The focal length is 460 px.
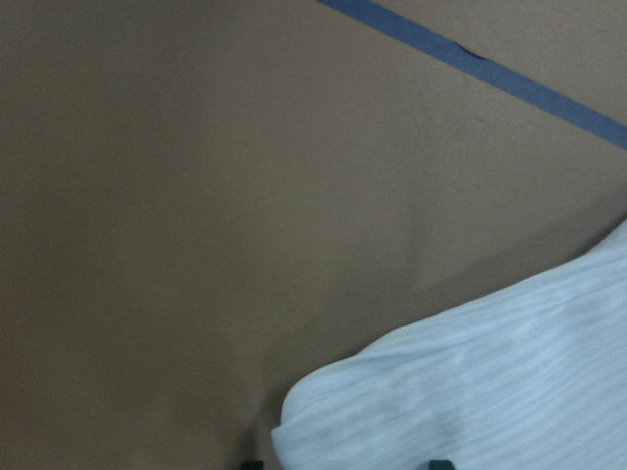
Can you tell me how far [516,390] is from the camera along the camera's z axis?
0.163 m

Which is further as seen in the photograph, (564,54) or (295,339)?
(564,54)

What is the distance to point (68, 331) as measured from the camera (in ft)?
0.485

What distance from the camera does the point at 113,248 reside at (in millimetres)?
153

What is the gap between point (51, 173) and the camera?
5.97 inches

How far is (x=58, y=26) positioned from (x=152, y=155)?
55mm

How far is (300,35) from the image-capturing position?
17.0cm

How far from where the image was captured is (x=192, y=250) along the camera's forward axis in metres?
0.157

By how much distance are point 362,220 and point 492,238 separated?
2.01 inches

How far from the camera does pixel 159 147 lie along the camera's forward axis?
0.158 metres

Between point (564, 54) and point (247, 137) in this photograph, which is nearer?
point (247, 137)

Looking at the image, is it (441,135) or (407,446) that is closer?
(407,446)

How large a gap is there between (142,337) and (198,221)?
0.140 ft

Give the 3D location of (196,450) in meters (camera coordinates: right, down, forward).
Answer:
(-0.039, 0.070, 0.150)

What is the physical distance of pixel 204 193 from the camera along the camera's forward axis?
0.159 meters

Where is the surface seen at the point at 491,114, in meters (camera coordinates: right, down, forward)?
(0.070, -0.049, 0.179)

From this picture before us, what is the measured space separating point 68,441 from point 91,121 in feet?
0.344

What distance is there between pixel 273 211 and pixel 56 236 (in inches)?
2.84

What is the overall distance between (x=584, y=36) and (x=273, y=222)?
0.497ft

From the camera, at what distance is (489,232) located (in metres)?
0.174

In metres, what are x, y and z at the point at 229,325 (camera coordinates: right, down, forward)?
(-0.029, 0.030, 0.156)
